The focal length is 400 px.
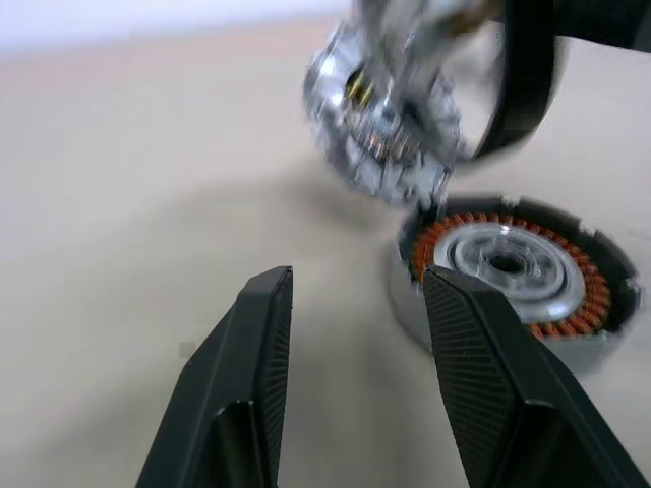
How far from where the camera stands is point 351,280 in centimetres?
15.1

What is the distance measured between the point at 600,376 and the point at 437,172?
0.287ft

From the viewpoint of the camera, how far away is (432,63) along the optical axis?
0.123 m

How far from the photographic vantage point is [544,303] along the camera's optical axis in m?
0.124

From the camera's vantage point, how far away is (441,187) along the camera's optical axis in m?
0.156

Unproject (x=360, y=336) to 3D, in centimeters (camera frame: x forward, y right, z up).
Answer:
(12.7, 1.1, -2.8)

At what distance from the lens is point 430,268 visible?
101 mm

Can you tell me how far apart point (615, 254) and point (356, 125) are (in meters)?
0.105

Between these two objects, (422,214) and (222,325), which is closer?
(222,325)

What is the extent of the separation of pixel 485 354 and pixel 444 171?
0.101 m

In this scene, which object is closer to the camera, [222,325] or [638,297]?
[222,325]

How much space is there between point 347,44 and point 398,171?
55 millimetres

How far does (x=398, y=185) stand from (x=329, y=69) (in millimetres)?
53

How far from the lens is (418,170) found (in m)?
0.151

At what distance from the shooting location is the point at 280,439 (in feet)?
0.231

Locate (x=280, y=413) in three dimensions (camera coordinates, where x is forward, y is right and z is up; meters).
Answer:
(0.071, -0.008, -0.030)

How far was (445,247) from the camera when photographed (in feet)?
0.460

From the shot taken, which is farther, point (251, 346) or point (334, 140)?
point (334, 140)

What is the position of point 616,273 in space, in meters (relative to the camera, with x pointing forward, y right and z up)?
(0.136, 0.101, -0.009)

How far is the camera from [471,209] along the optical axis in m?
0.158

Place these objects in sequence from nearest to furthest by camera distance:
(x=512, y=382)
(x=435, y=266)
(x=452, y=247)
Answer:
1. (x=512, y=382)
2. (x=435, y=266)
3. (x=452, y=247)

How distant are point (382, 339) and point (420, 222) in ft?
0.164

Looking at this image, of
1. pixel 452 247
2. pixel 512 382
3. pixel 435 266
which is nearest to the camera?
pixel 512 382
